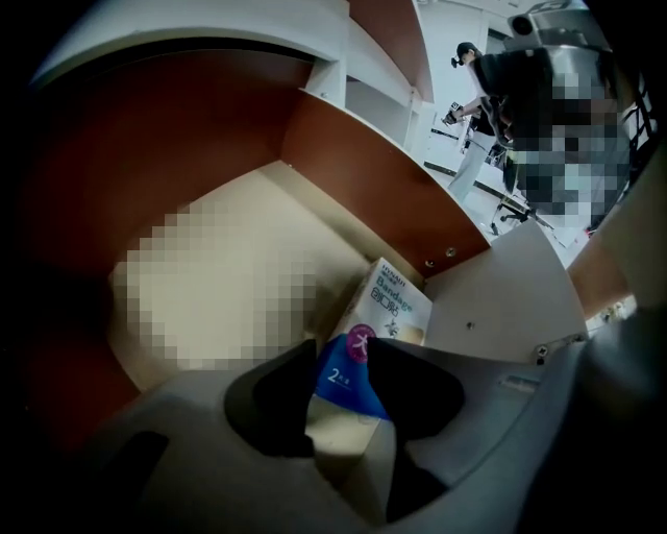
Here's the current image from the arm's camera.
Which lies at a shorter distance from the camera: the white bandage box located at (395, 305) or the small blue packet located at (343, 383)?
The small blue packet.
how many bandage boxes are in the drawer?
Just one
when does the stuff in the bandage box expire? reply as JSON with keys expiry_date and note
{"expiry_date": null, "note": "Can't tell, no expiry date is readable in the photo."}
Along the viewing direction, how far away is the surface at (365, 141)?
Approx. 13.4 cm.
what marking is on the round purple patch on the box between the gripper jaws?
It has a large white Chinese character (大) on it.
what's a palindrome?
A palindrome is a word or phrase that reads the same forwards and backwards, like "level".
